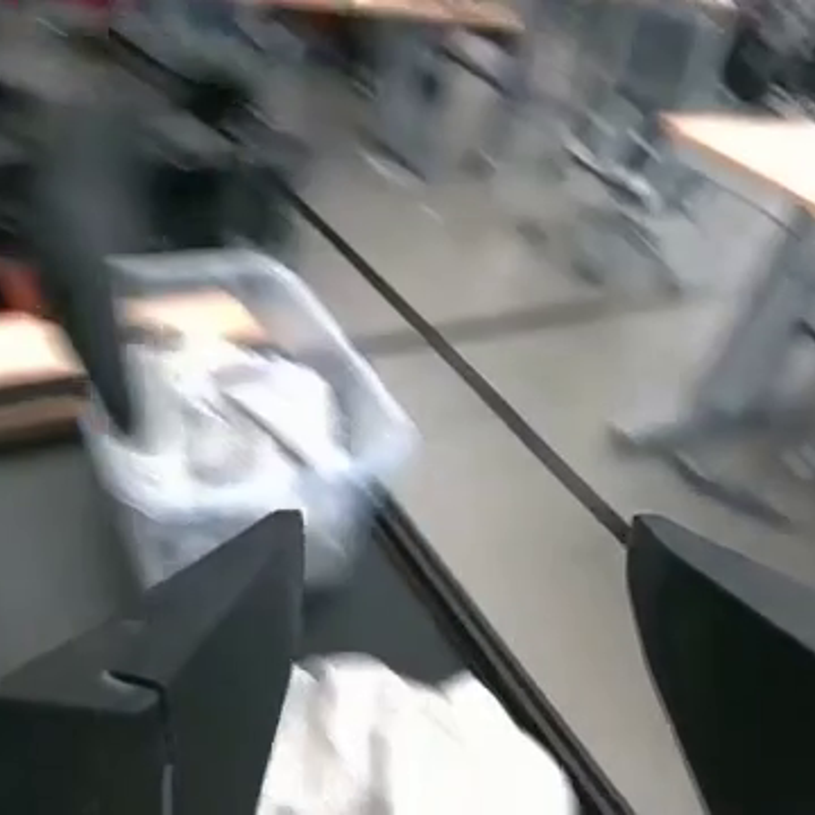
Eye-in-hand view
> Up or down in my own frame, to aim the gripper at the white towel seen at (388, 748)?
down
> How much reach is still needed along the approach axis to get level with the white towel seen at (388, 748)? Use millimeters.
227
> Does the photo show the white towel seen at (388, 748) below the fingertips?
yes
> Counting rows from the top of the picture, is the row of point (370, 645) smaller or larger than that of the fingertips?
larger
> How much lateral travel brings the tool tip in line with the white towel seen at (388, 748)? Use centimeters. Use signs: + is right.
-1.8
